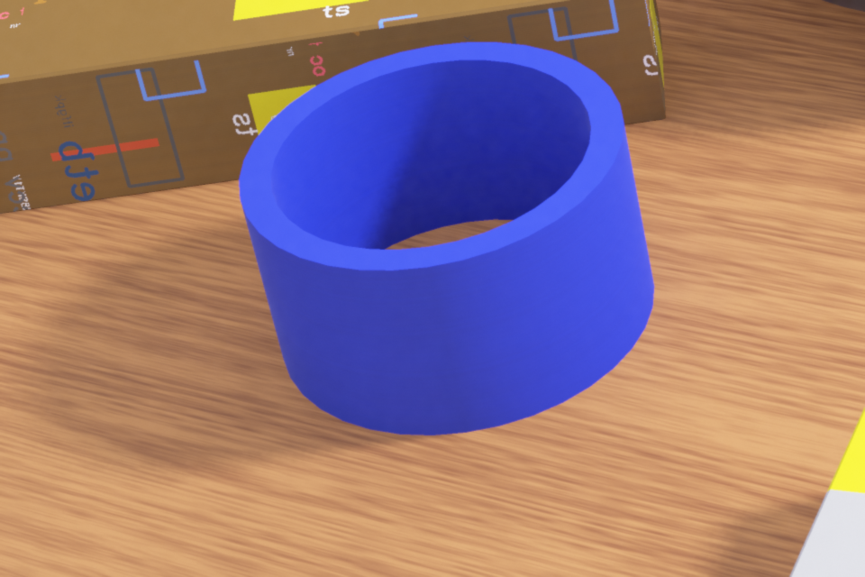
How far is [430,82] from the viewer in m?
0.831

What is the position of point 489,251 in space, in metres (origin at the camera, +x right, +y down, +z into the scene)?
(0.013, -0.008, 0.761)

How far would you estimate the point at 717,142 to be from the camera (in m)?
0.863

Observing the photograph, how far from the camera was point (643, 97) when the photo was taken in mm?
871

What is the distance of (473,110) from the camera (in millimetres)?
834

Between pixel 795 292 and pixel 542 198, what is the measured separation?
7.2 centimetres

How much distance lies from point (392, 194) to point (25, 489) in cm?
11.9

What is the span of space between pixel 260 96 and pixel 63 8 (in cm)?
6.2

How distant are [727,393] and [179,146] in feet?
0.583

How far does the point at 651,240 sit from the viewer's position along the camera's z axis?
2.739ft

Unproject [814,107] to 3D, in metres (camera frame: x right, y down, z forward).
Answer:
(0.097, -0.046, 0.867)

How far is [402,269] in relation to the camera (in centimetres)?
76.1

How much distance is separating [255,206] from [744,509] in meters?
0.136

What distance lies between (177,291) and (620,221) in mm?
128

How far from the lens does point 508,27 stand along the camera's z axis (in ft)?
2.819

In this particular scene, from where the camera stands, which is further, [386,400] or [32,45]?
[32,45]

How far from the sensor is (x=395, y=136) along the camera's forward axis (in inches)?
32.98

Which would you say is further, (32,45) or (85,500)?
(32,45)

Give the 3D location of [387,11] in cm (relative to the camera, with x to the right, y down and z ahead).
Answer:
(-1.1, -7.0, 86.4)

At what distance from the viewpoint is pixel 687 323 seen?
80.6 cm
